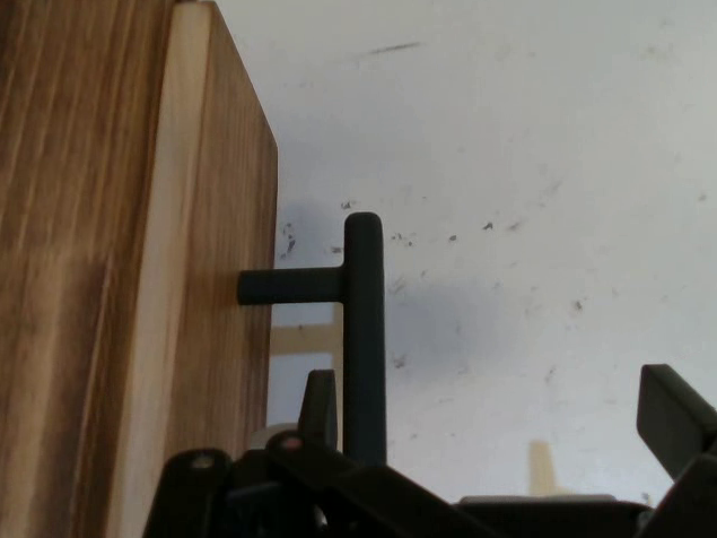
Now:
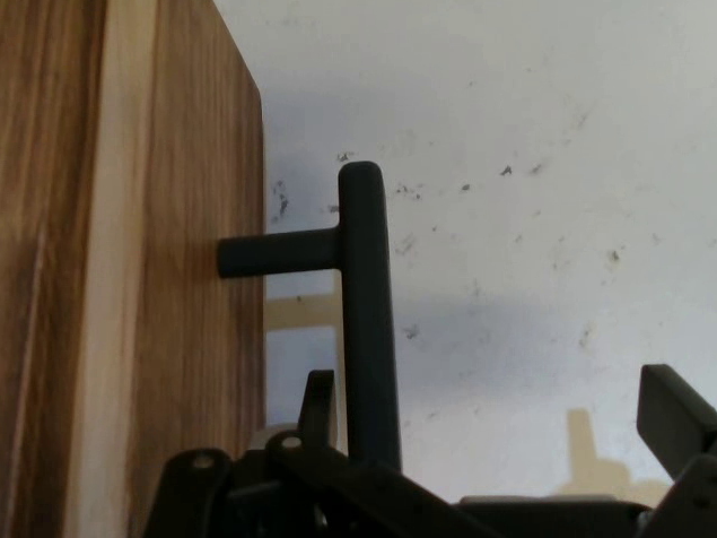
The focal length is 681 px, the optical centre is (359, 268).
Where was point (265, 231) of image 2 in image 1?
[274, 266]
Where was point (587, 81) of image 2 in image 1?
[562, 153]
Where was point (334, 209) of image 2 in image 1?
[338, 250]
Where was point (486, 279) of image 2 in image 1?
[466, 319]
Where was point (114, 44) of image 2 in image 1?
[170, 108]
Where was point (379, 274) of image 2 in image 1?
[375, 308]
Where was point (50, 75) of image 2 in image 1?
[119, 131]
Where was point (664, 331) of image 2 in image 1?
[618, 373]
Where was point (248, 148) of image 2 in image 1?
[266, 194]
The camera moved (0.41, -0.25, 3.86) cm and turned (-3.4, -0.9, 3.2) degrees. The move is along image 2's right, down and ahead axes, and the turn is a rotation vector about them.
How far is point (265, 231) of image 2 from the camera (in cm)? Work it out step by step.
Same point in image 1: (274, 266)
Lens distortion: small
Without the rotation = (274, 266) rotated by (3.4, 0.9, -3.2) degrees = (284, 230)
Shift in x = 284 - 265 = 19 px
Pixels from centre = 284 - 359 = -75 px
Depth = (focal length * move right - pixels from centre * move ahead) / shift = (681 * 0.41 - (-75) * 3.86) / 19 = (279.21 - (-289.5)) / 19 = 568.71 / 19 = 29.9 cm
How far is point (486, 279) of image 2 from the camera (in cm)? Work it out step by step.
Same point in image 1: (466, 319)
Lens distortion: small
Without the rotation = (466, 319) rotated by (3.4, 0.9, -3.2) degrees = (478, 272)
Shift in x = 478 - 486 = -8 px, too small to triangulate
Estimated depth: about 27.4 cm
